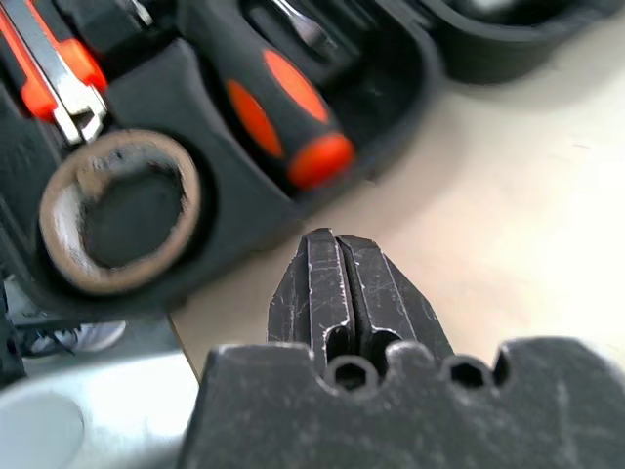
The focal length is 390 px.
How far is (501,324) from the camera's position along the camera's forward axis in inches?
4.58

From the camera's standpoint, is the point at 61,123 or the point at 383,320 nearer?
the point at 383,320

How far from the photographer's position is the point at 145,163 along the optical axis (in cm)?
12.3

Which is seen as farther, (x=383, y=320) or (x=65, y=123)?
(x=65, y=123)

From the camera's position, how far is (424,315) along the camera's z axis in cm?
6.7

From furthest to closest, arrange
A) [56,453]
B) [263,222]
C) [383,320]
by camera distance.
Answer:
[56,453]
[263,222]
[383,320]

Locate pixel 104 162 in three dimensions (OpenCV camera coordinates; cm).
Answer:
(-6.4, -2.1, 12.1)

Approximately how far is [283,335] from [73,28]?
0.494 ft

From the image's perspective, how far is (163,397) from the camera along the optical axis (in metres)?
0.29

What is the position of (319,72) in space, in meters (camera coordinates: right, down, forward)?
(0.004, -0.054, 0.131)

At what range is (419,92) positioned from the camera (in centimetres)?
11.9

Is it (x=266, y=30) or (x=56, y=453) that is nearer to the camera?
(x=266, y=30)

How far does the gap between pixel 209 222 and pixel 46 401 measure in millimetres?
219

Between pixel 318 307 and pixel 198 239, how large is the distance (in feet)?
0.20

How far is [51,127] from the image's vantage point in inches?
5.31

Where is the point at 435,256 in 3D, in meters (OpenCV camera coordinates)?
(0.041, 0.008, 0.125)

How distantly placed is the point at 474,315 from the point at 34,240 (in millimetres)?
137

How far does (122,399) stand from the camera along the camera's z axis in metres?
0.27

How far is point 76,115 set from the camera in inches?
5.34

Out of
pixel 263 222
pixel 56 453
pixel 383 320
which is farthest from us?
pixel 56 453

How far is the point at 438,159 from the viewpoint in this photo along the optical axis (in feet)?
0.45

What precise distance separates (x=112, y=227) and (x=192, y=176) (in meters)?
0.03

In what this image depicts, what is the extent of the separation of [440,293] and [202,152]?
8.7cm
